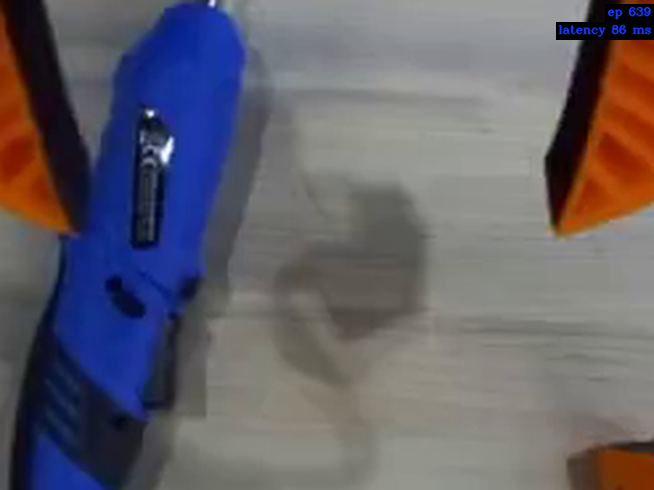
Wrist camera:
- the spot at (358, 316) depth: 37.9 cm
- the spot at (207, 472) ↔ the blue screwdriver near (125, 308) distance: 7.5 cm
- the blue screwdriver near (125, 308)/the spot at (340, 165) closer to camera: the blue screwdriver near (125, 308)
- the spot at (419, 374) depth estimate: 37.6 cm
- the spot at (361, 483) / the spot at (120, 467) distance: 9.1 cm
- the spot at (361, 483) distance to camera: 36.8 cm
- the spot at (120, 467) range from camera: 33.9 cm
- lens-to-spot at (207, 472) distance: 36.7 cm
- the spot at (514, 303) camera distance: 38.2 cm
